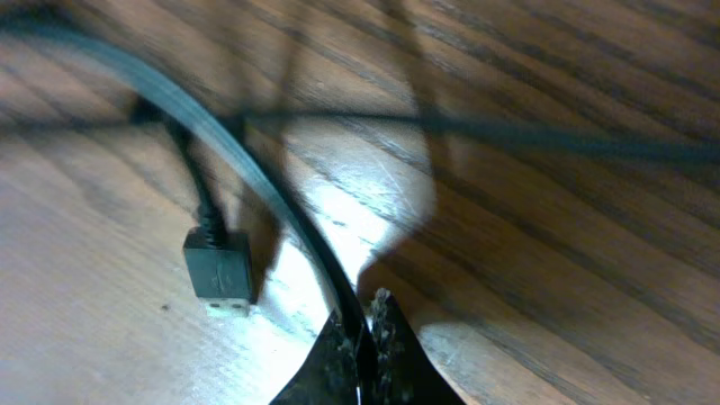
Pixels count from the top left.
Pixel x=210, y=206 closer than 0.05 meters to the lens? no
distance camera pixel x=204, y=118 0.100 meters
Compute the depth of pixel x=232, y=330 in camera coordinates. 0.120 meters
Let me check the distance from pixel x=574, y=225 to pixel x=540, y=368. 0.039 meters
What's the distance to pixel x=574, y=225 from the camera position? 0.080 meters
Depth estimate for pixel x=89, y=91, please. 0.109 meters
